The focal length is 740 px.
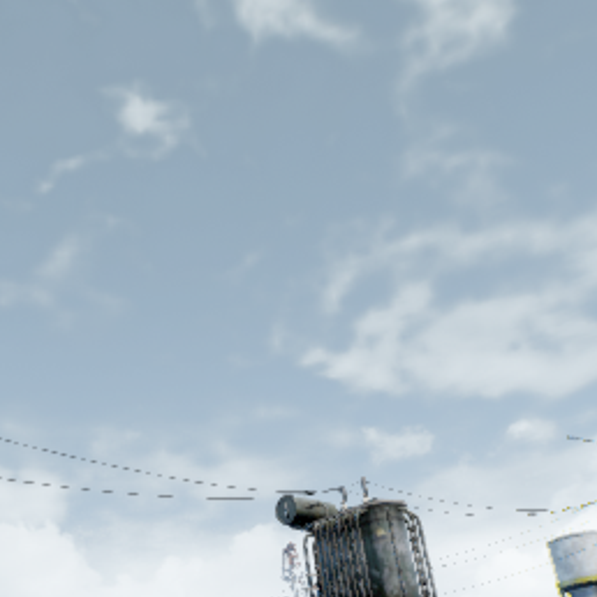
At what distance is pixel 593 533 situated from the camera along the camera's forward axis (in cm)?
5356

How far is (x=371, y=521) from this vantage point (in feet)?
60.9

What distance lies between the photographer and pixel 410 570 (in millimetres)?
18020

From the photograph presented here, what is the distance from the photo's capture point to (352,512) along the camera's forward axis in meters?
18.6
